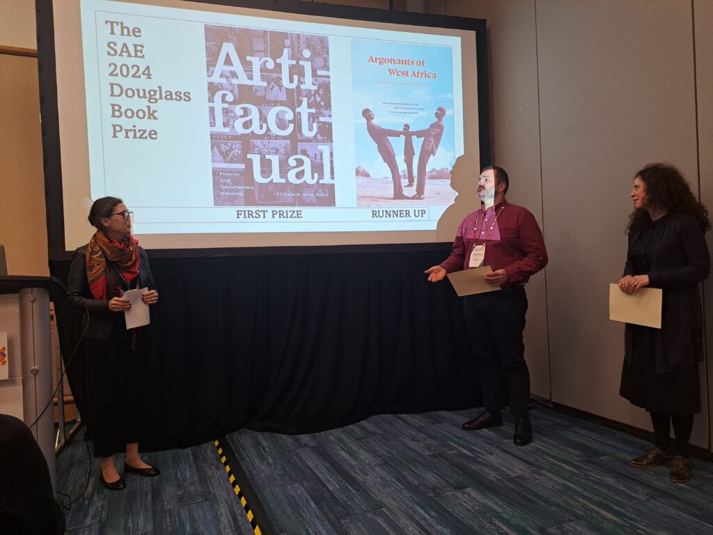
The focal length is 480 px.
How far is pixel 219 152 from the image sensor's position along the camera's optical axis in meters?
3.02

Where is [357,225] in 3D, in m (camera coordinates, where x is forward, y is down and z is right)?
(3.30, -0.29, 0.01)

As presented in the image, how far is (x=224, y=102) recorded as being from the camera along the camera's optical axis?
9.95 ft

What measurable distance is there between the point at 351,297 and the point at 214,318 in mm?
949

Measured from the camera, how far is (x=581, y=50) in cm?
303

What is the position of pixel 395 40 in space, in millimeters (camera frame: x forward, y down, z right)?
(3418, -1618, 276)

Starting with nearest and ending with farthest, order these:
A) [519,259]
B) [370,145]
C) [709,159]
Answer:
[709,159] < [519,259] < [370,145]

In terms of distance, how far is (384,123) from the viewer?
133 inches

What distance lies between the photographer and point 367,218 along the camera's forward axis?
10.9 ft

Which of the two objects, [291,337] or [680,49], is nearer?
[680,49]

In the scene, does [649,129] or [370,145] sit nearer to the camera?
[649,129]

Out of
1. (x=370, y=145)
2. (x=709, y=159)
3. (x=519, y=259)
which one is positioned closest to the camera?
(x=709, y=159)

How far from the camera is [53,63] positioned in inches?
108

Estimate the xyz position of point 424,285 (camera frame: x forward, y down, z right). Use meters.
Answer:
(3.57, 0.13, 0.51)

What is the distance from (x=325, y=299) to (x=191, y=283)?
0.90 metres

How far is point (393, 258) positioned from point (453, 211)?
0.57m

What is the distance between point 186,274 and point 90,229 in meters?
0.60

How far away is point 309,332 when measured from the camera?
10.8 feet

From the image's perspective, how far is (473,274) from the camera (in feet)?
8.93

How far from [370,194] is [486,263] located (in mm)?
970

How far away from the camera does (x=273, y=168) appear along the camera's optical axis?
312 cm

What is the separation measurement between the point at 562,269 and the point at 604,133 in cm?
90

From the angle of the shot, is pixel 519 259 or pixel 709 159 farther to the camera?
pixel 519 259
